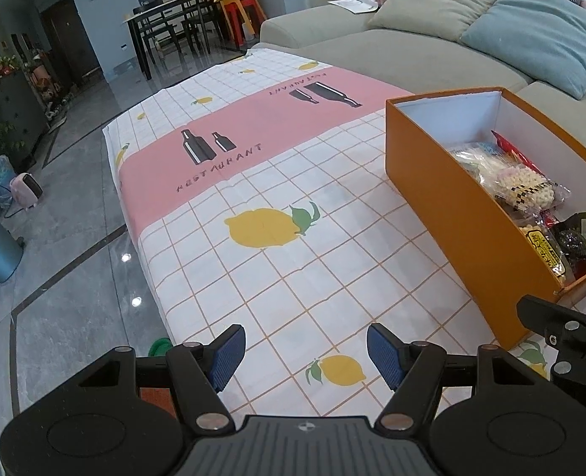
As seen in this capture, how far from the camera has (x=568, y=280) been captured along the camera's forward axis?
217 millimetres

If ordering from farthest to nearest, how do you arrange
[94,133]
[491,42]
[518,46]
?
[94,133]
[491,42]
[518,46]

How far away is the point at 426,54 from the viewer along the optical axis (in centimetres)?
72.2

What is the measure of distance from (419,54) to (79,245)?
140.9 centimetres

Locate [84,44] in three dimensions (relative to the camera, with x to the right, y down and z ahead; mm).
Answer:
(-3316, -3116, 3440)

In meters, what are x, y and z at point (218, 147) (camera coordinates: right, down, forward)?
(-0.136, -0.166, 0.547)

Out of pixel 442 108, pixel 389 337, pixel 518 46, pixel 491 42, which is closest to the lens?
pixel 389 337

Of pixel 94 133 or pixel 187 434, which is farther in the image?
pixel 94 133

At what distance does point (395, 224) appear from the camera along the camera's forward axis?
35.7cm

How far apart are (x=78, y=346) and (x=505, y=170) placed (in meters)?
1.132

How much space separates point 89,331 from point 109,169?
988mm

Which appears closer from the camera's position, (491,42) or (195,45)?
(491,42)

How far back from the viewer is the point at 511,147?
348 mm

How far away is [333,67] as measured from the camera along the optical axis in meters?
0.736

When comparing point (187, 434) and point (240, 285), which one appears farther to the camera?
point (240, 285)

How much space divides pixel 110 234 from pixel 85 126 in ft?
6.086

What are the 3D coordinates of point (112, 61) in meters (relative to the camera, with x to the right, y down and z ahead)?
(-2.642, -2.597, 3.486)

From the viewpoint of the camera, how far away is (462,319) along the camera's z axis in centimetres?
26.5

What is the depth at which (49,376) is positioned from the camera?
28.44 inches

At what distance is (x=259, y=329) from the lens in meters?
0.303

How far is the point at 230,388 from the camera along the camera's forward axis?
0.267 m

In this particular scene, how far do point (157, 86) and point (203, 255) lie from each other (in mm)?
2701

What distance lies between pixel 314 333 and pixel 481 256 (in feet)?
0.565
